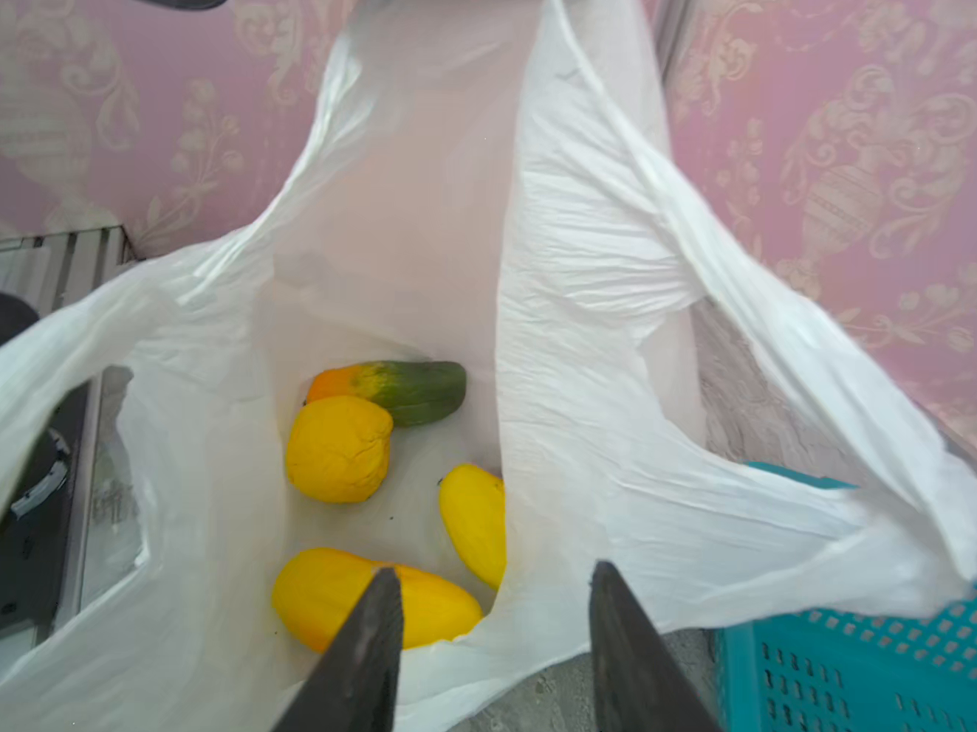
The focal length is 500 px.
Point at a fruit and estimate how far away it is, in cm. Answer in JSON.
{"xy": [417, 390], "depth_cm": 38.9}
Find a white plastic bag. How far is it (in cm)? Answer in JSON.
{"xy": [520, 191], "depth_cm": 18.1}
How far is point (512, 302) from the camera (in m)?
0.204
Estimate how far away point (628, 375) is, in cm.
18.7
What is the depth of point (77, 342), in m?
0.107
